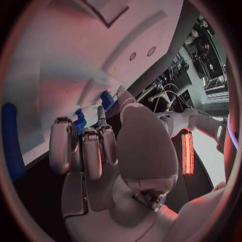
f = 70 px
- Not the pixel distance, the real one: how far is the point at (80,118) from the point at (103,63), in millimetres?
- 95 millimetres
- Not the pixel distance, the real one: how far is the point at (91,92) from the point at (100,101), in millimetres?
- 53 millimetres
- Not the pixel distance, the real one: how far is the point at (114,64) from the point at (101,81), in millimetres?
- 31 millimetres
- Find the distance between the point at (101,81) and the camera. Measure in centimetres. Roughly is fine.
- 10 centimetres
